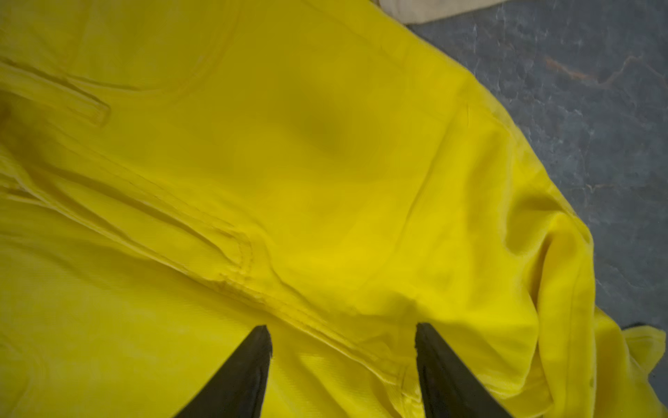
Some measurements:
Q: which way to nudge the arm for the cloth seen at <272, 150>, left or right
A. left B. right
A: A
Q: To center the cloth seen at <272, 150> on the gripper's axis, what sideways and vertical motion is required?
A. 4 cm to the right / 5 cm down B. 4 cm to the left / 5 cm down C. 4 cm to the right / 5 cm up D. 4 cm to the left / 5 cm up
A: D
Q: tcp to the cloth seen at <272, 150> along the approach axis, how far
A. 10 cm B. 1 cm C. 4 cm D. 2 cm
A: A
